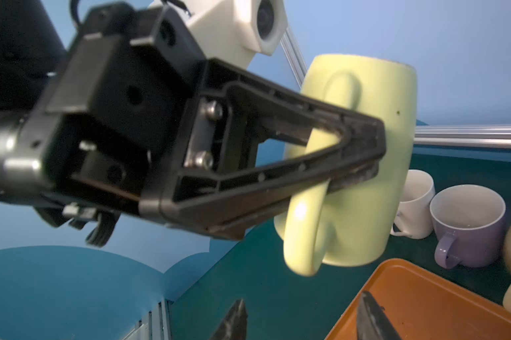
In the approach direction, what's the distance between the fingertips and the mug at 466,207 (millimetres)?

242 millimetres

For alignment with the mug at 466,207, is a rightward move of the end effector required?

Yes

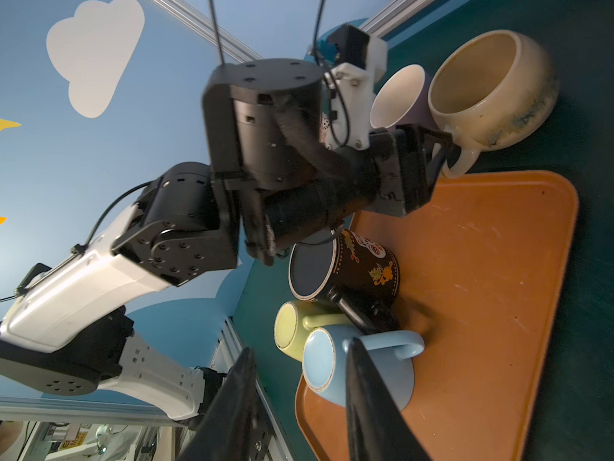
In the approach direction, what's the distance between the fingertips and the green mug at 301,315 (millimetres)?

185 millimetres

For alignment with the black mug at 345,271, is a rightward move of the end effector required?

Yes

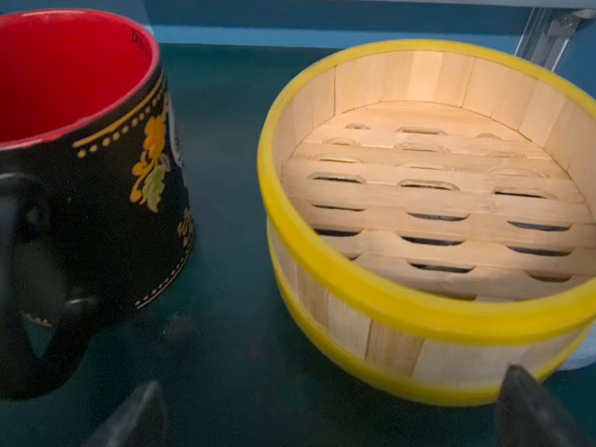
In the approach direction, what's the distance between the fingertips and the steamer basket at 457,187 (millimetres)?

127 millimetres

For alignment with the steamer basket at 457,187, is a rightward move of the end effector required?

Yes

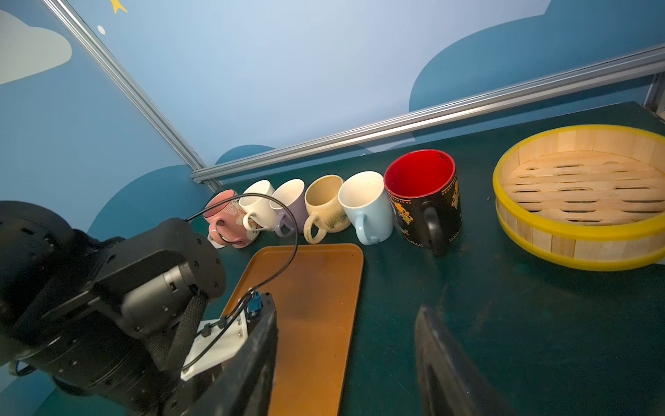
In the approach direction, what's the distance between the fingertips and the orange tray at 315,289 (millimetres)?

235 millimetres

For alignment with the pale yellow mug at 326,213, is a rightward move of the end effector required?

No

